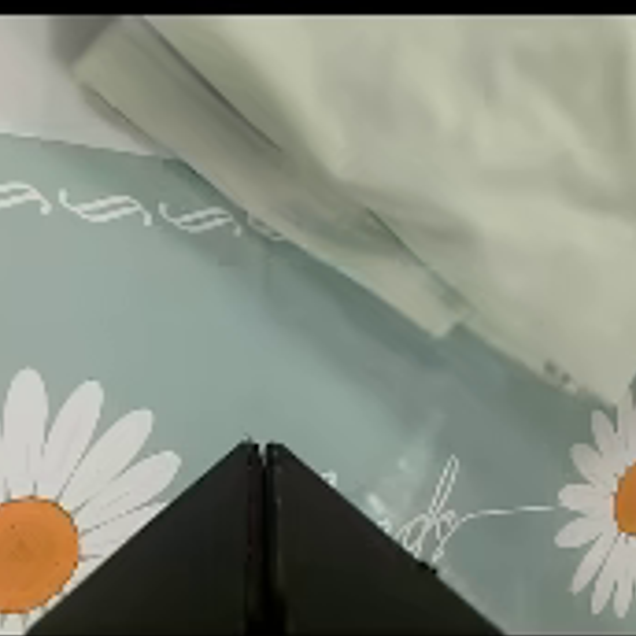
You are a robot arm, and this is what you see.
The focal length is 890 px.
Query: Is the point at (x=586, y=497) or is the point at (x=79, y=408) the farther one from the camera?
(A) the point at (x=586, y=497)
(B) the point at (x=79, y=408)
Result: A
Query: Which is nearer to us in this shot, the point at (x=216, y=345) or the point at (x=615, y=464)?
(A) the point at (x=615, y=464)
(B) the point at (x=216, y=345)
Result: B
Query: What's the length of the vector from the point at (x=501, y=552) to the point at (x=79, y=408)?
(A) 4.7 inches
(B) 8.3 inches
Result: B
